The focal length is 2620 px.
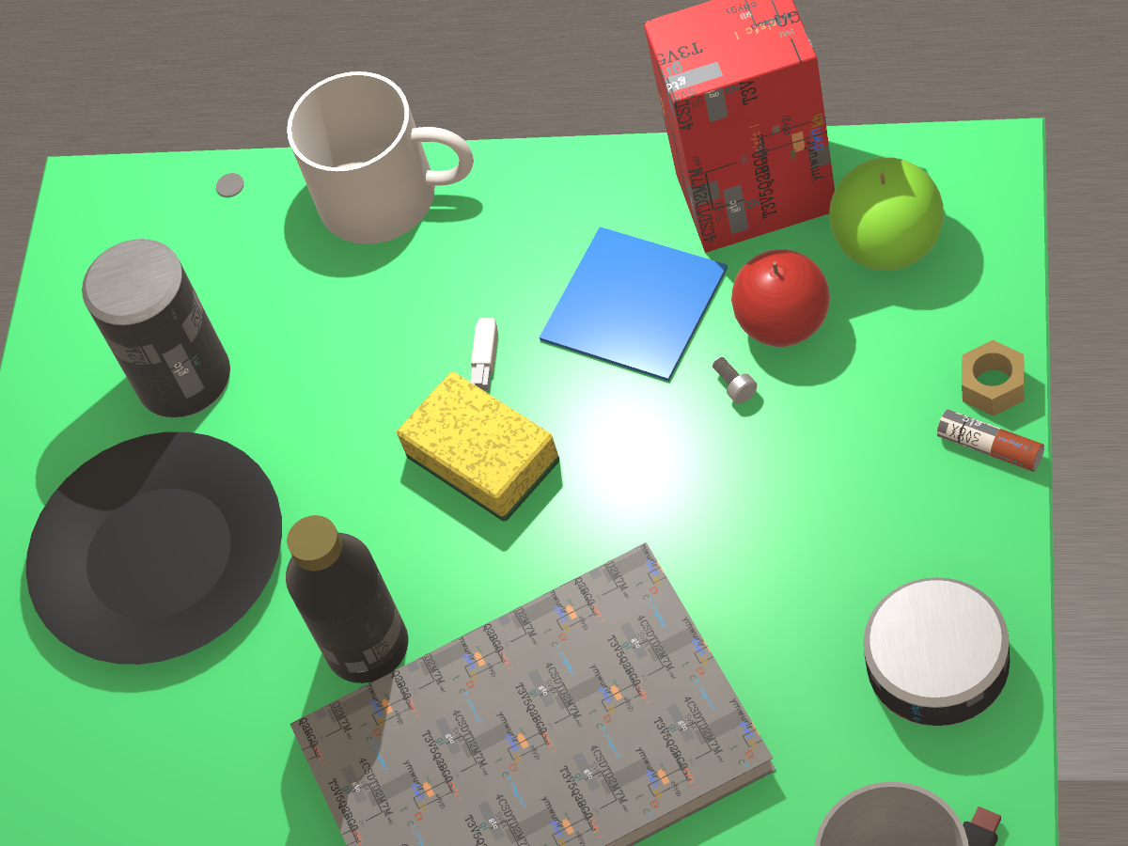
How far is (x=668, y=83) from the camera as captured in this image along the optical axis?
162.8 centimetres

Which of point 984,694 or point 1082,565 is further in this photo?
point 1082,565

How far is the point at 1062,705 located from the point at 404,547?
100.7cm

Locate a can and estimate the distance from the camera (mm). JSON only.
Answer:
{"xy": [936, 651], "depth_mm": 1538}

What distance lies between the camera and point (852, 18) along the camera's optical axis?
295.7 cm

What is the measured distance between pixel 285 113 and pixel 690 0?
0.48 metres

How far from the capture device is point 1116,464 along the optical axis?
2606 mm

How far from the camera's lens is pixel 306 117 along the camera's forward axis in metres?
1.79

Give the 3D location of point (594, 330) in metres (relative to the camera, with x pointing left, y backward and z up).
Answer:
(-0.020, -1.734, 0.061)

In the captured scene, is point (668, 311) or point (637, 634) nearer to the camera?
point (637, 634)

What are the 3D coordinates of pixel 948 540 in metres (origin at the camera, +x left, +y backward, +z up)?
(-0.237, -1.614, -0.072)

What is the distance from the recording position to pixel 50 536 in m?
1.71

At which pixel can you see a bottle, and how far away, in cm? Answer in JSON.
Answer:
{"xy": [344, 601], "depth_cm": 154.7}

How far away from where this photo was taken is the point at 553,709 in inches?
62.14

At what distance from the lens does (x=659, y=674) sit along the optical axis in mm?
1579

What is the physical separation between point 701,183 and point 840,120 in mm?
1224

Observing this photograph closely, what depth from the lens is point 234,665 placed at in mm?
1652

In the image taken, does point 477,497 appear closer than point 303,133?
Yes

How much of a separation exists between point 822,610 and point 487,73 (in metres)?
1.51
